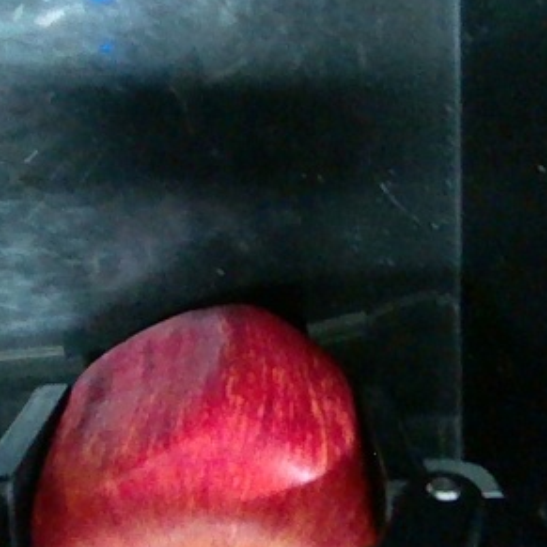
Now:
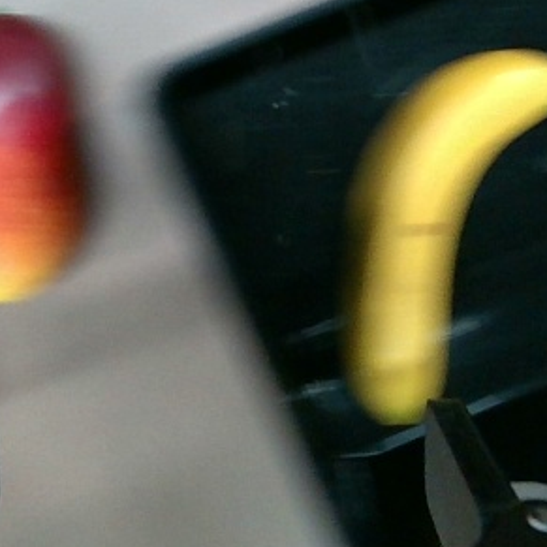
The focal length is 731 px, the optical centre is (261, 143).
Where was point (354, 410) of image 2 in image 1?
out of view
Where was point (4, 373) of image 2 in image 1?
out of view
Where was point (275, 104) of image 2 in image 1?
out of view
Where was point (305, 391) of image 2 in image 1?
out of view
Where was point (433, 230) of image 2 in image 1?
out of view
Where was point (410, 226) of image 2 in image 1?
out of view
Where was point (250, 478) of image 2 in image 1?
out of view
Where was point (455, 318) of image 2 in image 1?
out of view
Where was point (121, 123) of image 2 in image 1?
out of view
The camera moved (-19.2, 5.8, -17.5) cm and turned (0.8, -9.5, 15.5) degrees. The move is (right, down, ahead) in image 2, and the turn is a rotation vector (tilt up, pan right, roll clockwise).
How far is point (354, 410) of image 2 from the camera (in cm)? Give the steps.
Same point in image 1: out of view, so can't triangulate
Depth by eye ≈ 36.8 cm
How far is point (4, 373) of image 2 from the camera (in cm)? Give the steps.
Same point in image 1: out of view, so can't triangulate
Depth by eye ≈ 35.5 cm
